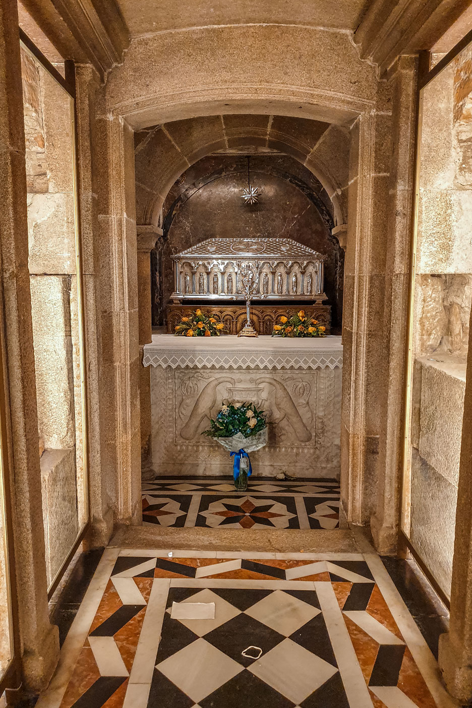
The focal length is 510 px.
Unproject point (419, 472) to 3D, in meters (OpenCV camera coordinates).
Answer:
(0.95, 0.62, 2.62)

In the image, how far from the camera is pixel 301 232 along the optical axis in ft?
27.0

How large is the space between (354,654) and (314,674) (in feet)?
0.68

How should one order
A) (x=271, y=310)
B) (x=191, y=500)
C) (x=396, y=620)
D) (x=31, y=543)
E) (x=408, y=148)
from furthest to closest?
(x=271, y=310) > (x=191, y=500) > (x=408, y=148) > (x=396, y=620) > (x=31, y=543)

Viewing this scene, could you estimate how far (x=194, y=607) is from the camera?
2.34 meters

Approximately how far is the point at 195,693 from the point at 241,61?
9.94 feet

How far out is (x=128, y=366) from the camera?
3.15 m

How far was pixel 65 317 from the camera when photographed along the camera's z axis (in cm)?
270

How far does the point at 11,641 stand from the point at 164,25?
2.98 metres

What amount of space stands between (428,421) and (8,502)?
6.22 ft

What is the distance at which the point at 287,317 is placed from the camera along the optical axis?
306 inches

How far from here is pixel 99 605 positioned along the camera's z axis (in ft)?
7.74

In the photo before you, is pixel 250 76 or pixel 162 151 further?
pixel 162 151

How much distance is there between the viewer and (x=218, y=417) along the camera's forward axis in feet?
16.0

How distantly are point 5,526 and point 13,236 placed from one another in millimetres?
1004

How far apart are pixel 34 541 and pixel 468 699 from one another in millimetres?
1671

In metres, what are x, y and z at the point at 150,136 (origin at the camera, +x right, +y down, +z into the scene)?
(-0.81, -2.04, 4.82)

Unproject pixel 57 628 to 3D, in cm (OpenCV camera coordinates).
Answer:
(-71, 109, 201)

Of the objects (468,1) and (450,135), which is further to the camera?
(450,135)

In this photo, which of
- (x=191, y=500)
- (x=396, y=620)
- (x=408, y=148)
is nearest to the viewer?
(x=396, y=620)

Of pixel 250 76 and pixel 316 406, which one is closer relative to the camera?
pixel 250 76

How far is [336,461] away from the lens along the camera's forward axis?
5308 mm

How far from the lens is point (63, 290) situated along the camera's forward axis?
106 inches
